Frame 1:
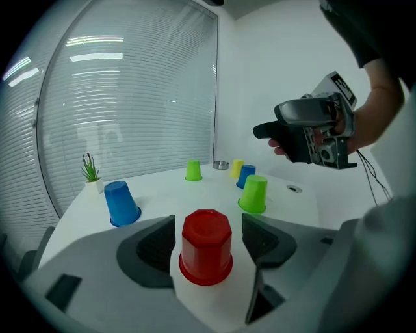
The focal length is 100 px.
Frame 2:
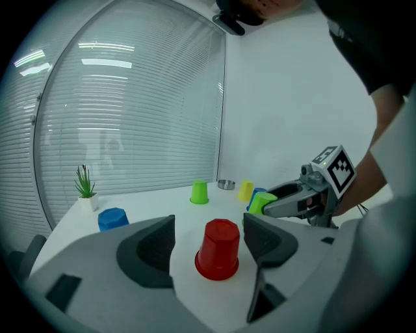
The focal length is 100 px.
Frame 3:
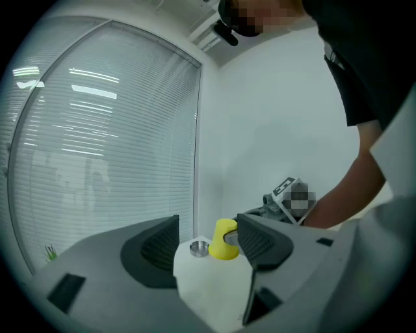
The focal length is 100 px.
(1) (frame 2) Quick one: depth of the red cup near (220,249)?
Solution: 9.2 cm
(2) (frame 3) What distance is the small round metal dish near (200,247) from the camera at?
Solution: 41.6 cm
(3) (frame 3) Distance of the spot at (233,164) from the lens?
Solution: 58.8 cm
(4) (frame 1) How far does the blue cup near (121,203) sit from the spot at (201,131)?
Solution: 62.8 cm
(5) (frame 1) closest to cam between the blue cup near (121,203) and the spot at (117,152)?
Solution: the blue cup near (121,203)
